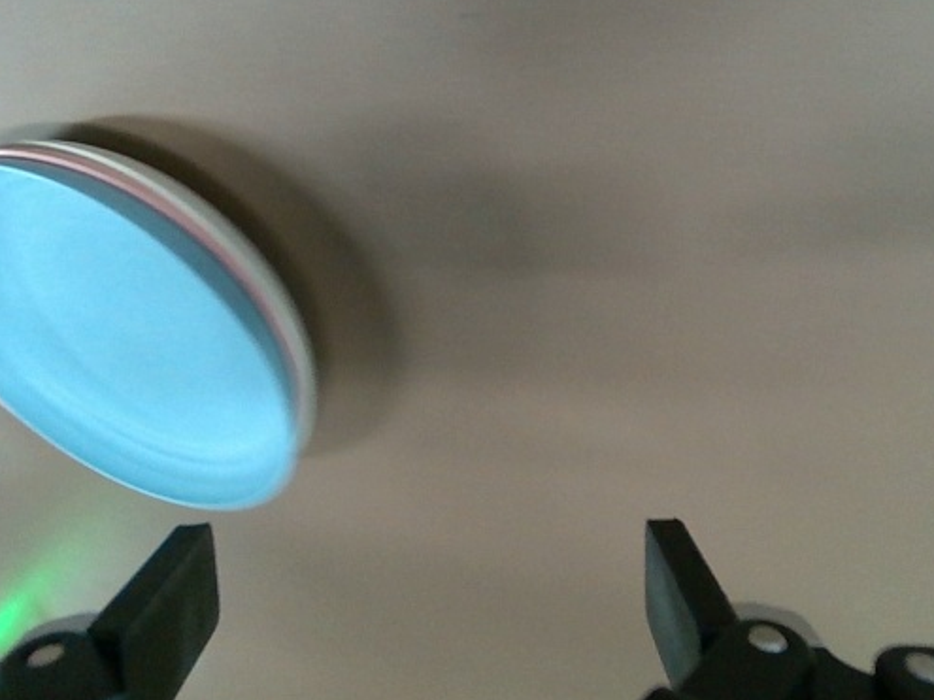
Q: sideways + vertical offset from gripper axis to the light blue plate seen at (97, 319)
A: Just 172 mm to the left and 12 mm up.
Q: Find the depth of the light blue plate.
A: 349 mm from the camera.
